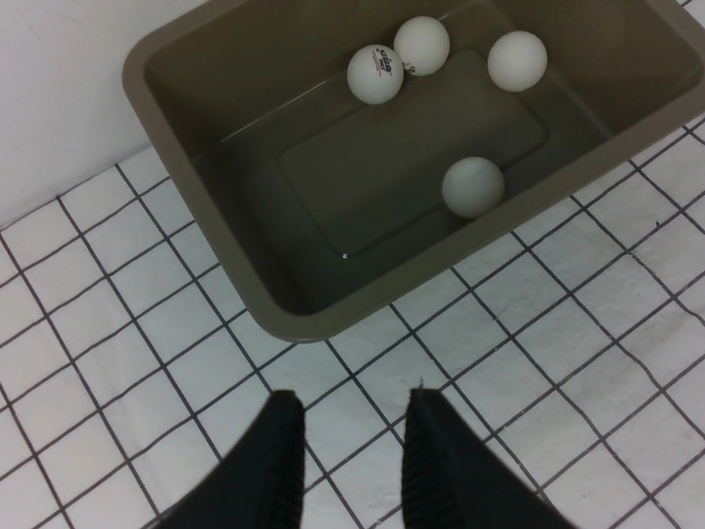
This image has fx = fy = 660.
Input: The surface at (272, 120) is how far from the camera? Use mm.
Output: 493
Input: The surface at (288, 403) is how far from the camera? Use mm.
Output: 107
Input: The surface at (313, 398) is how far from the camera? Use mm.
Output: 415
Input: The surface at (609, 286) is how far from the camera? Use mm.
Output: 428
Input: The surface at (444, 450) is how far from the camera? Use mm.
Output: 92
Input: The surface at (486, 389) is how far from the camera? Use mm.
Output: 409
